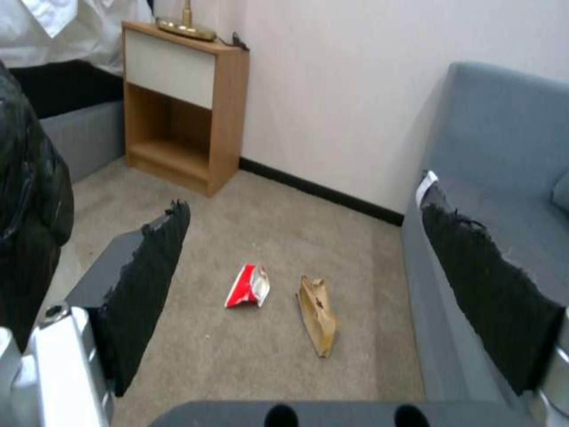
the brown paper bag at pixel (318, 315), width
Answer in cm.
8.4 cm
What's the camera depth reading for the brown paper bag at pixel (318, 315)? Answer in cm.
76.0 cm
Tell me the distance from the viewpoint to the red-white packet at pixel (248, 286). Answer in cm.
82.6 cm
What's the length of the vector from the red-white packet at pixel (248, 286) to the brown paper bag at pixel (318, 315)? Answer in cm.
20.8 cm
